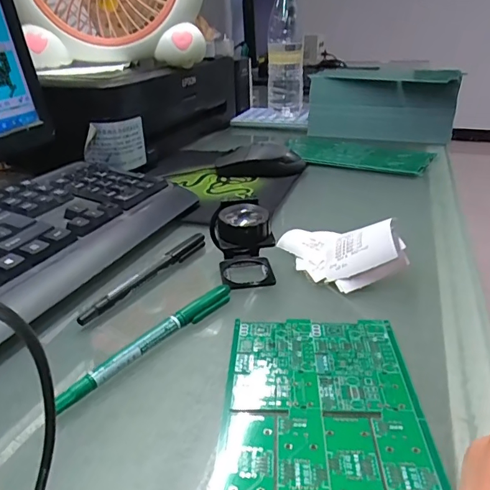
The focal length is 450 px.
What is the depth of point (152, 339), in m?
0.28
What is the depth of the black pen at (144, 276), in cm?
35.4
